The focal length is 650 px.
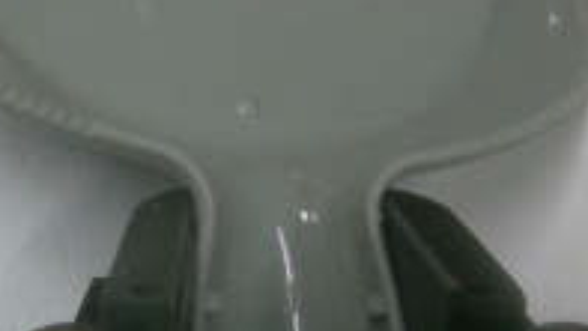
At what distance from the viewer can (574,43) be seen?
0.166 meters

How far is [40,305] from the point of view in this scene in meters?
0.132

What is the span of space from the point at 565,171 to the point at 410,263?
0.105 m

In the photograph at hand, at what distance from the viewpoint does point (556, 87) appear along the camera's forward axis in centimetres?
15.0

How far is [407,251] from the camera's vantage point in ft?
0.294

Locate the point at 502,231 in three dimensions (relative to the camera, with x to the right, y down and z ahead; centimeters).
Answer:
(5.1, 1.6, 16.4)

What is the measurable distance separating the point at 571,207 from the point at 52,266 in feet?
0.423

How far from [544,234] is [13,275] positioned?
0.127 meters

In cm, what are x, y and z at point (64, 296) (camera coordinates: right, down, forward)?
(-5.0, 2.8, 13.5)

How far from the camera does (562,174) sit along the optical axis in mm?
177

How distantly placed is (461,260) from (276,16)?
115 mm

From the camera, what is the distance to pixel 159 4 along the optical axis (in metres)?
0.178

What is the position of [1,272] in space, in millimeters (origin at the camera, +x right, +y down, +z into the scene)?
(-64, 23, 134)

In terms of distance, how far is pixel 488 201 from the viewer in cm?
16.8

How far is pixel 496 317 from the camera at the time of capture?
0.075 metres

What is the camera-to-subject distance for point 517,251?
162 millimetres
